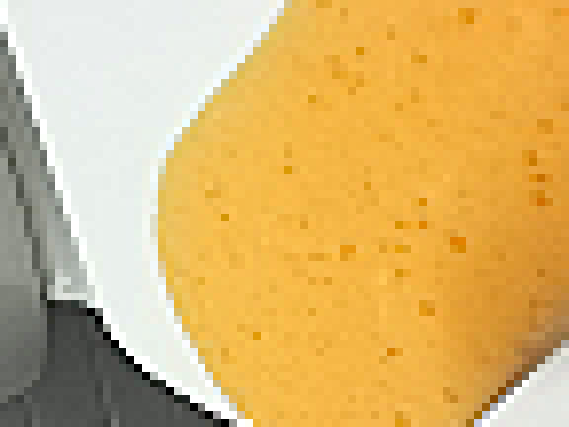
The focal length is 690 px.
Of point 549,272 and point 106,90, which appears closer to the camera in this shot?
point 549,272

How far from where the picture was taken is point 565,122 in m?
0.114

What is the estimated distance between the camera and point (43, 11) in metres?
0.357

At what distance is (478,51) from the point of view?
0.403ft

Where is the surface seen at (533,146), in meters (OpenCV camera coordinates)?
(0.043, -0.012, 0.119)

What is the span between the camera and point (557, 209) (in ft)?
0.396

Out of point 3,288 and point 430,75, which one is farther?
point 3,288

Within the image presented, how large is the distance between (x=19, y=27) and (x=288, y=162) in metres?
0.269

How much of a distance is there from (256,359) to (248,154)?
5.8cm

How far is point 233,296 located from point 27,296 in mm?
356

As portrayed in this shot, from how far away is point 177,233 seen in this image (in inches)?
7.90

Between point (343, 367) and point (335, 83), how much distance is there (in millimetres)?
68

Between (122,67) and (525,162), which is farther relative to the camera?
(122,67)

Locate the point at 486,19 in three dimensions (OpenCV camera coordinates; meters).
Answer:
(0.035, -0.034, 0.120)

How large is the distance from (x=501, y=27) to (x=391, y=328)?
6.8 centimetres

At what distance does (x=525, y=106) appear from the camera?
4.67 inches

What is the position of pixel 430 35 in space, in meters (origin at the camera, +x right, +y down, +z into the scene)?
(0.027, -0.033, 0.129)

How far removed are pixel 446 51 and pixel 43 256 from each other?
17.12 inches

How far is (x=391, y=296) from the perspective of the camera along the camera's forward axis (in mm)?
151

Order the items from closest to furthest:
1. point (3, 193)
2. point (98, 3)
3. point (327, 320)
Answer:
point (327, 320)
point (98, 3)
point (3, 193)

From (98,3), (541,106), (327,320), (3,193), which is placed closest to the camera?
(541,106)

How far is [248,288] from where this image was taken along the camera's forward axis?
7.28 inches

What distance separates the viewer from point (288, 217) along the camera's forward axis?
16.7 cm
